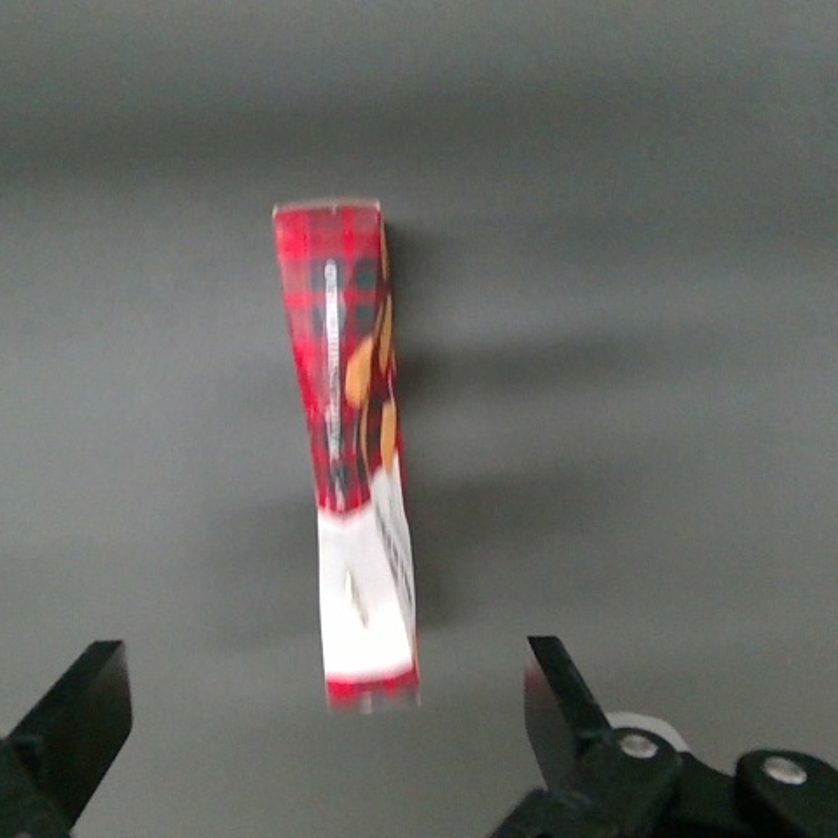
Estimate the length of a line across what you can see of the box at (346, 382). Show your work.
Real span ~ 20.5 cm
Opposite edges: (326, 204), (382, 698)
Apparent span = sqrt((382 - 326)**2 + (698 - 204)**2) = 497 px
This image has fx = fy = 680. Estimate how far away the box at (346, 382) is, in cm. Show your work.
Distance from the camera = focal length * real span / apparent span = 680 * 20.5 / 497 = 28.0 cm
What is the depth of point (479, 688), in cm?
40.2
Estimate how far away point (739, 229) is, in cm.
35.1
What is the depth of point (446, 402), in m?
0.369
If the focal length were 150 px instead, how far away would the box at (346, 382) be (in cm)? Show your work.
Distance from the camera = focal length * real span / apparent span = 150 * 20.5 / 497 = 6.2 cm
